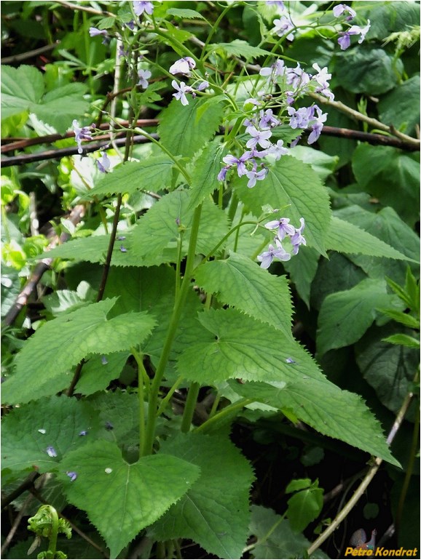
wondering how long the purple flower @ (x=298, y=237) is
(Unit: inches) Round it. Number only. 1
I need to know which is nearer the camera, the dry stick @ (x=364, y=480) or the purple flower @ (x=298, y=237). purple flower
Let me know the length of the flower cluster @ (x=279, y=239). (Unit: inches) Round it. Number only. 2
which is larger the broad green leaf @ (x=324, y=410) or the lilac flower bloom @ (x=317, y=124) broad green leaf
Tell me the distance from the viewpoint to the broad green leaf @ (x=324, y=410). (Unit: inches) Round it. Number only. 31
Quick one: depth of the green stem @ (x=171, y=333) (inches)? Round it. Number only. 30
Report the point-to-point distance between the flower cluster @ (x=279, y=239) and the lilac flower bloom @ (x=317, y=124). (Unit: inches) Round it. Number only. 4
